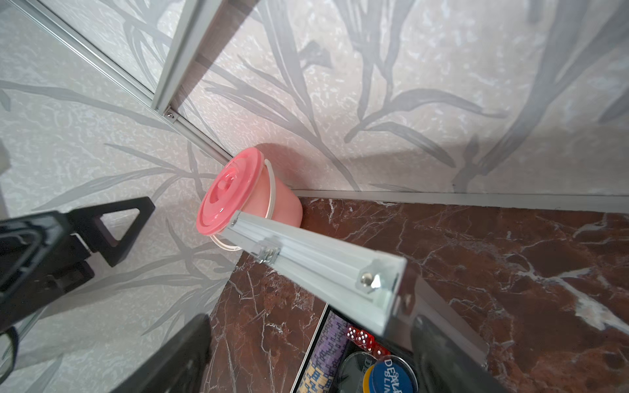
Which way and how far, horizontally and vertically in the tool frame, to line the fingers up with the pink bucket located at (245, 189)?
left: 122 mm, down: 89 mm
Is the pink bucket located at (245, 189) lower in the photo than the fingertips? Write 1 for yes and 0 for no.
0
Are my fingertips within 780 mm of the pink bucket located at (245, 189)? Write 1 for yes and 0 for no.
1
